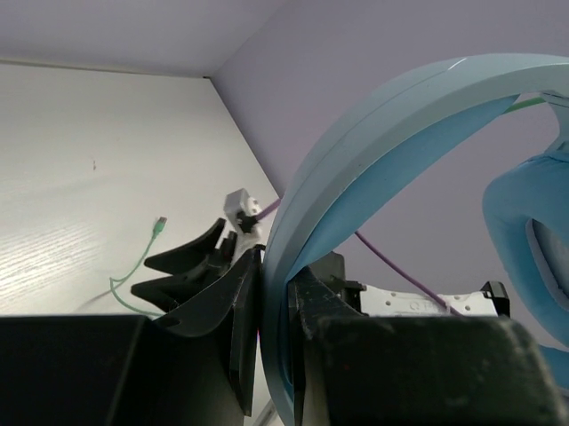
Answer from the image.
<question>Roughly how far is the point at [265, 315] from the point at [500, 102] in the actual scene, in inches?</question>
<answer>Approx. 4 in</answer>
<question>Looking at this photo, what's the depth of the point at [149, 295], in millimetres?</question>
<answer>Approx. 412 mm</answer>
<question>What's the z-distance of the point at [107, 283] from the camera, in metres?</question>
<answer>Approx. 0.50 m</answer>
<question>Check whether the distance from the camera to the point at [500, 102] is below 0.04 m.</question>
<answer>No</answer>
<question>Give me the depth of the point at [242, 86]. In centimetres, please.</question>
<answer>Approx. 93 cm</answer>
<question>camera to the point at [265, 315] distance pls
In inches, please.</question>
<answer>Approx. 5 in</answer>
